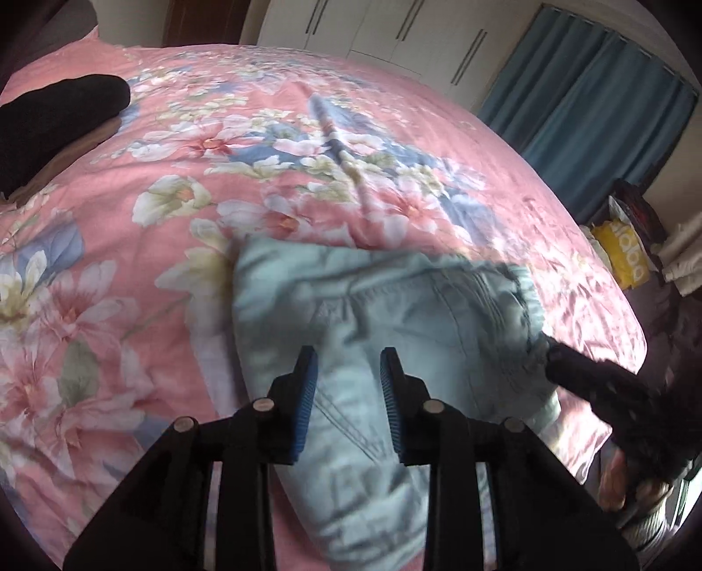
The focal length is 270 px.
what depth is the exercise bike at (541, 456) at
no exercise bike in view

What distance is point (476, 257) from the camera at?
29.3 cm

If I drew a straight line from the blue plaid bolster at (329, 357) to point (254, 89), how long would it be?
can't see any blue plaid bolster

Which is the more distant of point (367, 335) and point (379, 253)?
point (379, 253)

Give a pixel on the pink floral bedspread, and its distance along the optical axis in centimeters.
(131, 247), 15.5 cm

